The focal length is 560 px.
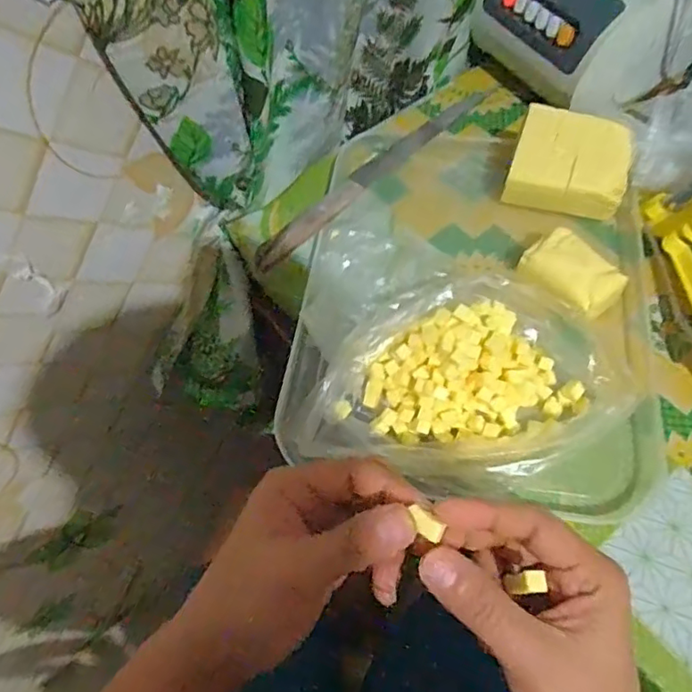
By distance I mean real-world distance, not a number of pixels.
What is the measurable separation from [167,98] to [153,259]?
0.179m

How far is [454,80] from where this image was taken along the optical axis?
553 millimetres

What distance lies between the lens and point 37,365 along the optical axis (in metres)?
0.468

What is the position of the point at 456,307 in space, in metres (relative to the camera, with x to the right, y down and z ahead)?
(0.070, -0.025, 0.359)

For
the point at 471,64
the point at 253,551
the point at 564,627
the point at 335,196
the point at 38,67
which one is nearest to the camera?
the point at 564,627

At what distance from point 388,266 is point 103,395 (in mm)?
312

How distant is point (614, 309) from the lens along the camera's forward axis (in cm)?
41.3

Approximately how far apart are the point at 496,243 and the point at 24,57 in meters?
0.337

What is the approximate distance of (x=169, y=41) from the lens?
28.1 cm

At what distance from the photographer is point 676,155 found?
1.447 ft

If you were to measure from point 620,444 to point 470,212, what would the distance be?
215mm

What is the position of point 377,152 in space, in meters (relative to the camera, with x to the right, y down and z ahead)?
(0.027, -0.164, 0.479)

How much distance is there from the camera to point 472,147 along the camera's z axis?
1.606 feet

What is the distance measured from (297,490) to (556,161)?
0.316 metres

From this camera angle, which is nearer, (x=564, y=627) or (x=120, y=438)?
(x=564, y=627)

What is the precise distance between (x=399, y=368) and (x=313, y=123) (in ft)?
0.633

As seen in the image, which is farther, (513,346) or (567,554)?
(513,346)

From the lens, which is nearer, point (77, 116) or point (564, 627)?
point (564, 627)

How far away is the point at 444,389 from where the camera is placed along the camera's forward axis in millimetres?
360

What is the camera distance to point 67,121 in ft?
1.131

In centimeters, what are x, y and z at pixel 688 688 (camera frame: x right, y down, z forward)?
(18.2, 18.2, 30.0)

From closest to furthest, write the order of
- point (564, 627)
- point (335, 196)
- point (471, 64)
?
point (564, 627) < point (335, 196) < point (471, 64)

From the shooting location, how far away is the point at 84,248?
1.375 feet
